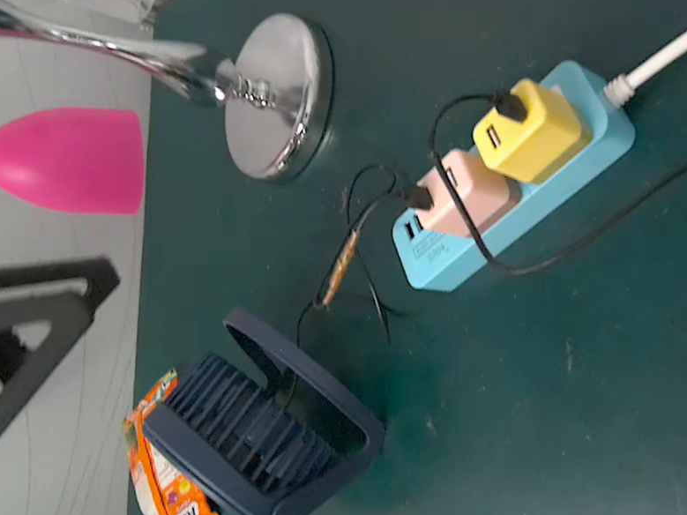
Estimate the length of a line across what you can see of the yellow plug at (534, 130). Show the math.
Real size ≈ 4.6 cm
Edges: (495, 170), (565, 100)
Size in pixels = √((565 − 495)² + (170 − 100)²) = 99 px
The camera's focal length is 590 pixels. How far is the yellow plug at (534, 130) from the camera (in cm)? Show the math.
Distance = focal length × real size / size in pixels = 590 × 4.6 / 99 = 27.4 cm
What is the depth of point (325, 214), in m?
0.492
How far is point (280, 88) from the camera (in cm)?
51.7
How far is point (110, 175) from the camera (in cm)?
46.7
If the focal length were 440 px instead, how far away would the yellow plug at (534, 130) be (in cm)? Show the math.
Distance = focal length × real size / size in pixels = 440 × 4.6 / 99 = 20.4 cm
